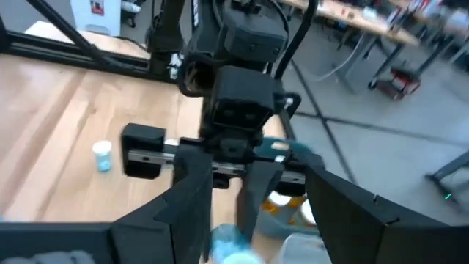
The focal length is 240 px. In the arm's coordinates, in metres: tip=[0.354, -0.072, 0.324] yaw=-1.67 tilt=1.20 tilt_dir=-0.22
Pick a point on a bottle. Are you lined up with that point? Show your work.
Bottle: pixel (237, 251)
Where the gripper would land if it went straight down: (220, 237)
Error right in the picture ≈ 0.006 m
Error up in the picture ≈ -0.014 m
Picture right, in the arm's axes = (cos(yaw), sin(yaw)) = (cos(-1.67), sin(-1.67)) = (-0.099, -0.995)
Picture up, in the arm's axes = (-sin(yaw), cos(yaw)) = (0.995, -0.099)
Move = error right × picture right + error up × picture up = 0.006 × (-0.099, -0.995) + (-0.014) × (0.995, -0.099) = (-0.015, -0.005) m
Target = tip + move = (0.354, -0.072) + (-0.015, -0.005) = (0.339, -0.077) m
Distance to move = √((-0.015)² + (-0.005)²) = 0.016 m
Lined up (within 0.02 m)? 0.016 < 0.02, so yes
